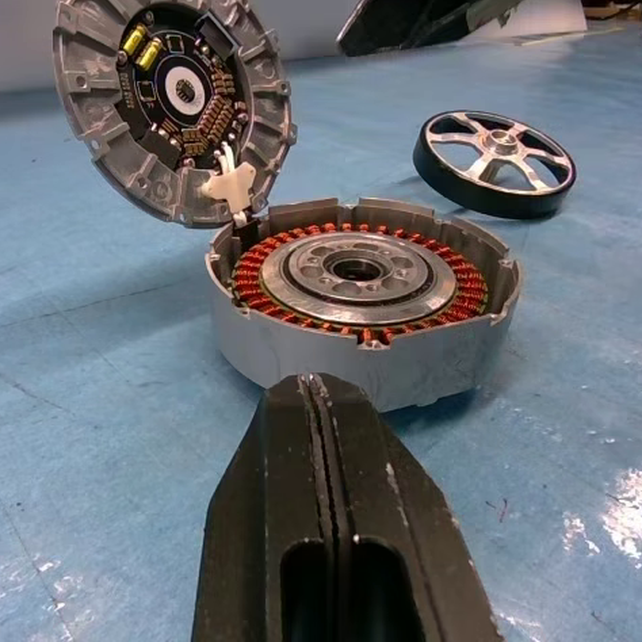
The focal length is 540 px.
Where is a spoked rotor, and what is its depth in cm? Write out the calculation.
Location: (492, 157)
Endpoints: (418, 140), (570, 190)
Apparent size = √((570 − 418)² + (190 − 140)²) = 160 px
Actual size ≈ 8.0 cm
Distance from the camera = focal length × actual size / apparent size = 540 × 8.0 / 160 = 27.0 cm
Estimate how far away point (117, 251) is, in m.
0.242
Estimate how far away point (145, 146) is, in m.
0.162
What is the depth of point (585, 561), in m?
0.118
